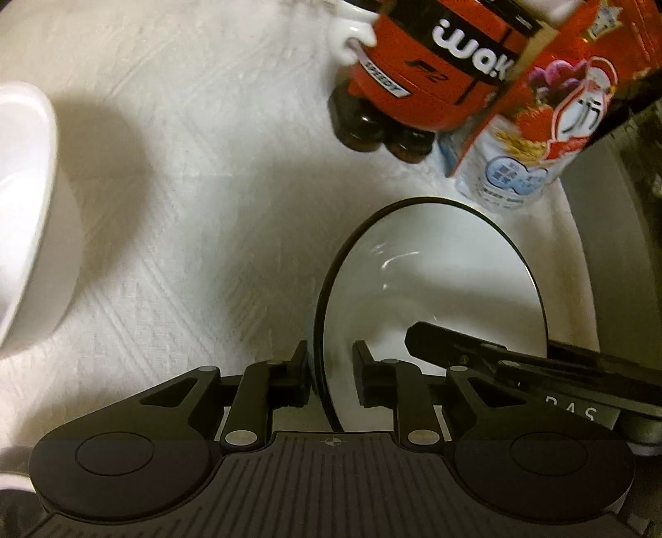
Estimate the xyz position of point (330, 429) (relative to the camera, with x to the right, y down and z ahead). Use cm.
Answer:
(0.0, 8.7, 16.0)

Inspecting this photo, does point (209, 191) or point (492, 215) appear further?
point (492, 215)

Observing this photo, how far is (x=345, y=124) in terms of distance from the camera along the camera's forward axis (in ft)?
0.705

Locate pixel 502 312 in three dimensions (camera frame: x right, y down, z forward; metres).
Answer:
(0.106, 0.023, 0.170)

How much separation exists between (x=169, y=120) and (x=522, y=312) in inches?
10.03

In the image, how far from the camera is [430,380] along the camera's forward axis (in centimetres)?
9.3

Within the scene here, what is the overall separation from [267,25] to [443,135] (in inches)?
6.82

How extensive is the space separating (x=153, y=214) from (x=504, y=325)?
8.78 inches

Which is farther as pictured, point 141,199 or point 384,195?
point 384,195

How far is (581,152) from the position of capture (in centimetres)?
24.9

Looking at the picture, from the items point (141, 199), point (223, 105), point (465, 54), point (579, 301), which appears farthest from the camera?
point (579, 301)

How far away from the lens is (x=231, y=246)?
0.568 ft

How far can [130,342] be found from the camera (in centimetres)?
14.0

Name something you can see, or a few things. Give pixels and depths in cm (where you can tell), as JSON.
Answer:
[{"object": "cereal bag", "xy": [537, 123], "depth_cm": 14.7}, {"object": "white bowl", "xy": [24, 215]}, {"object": "white cloth", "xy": [185, 207], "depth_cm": 16.8}]

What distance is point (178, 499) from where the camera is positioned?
0.040 metres

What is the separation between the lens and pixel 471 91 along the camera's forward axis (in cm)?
14.6

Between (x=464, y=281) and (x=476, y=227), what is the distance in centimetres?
3.8

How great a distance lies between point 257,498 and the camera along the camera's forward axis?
0.141 feet
